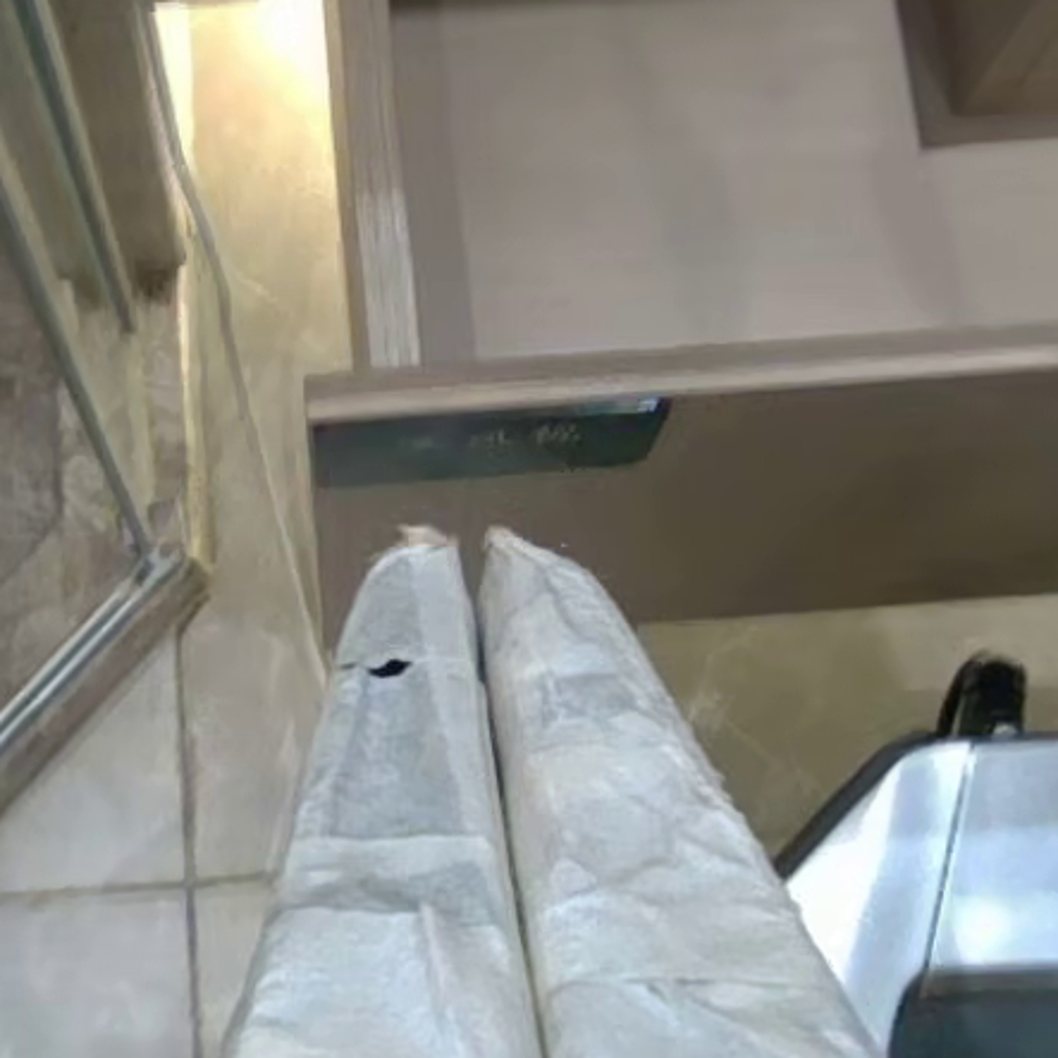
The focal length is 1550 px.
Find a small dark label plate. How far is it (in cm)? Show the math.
Location: (488, 440)
Endpoints: (310, 456), (665, 428)
Size in the image = √((665 − 310)² + (456 − 428)²) = 356 px
Actual size ≈ 9.3 cm
Depth = focal length × actual size ÷ size in the image = 1550 × 9.3 ÷ 356 = 40.5 cm
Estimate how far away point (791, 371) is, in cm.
38.3
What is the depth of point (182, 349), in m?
0.826
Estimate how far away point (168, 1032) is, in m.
0.746
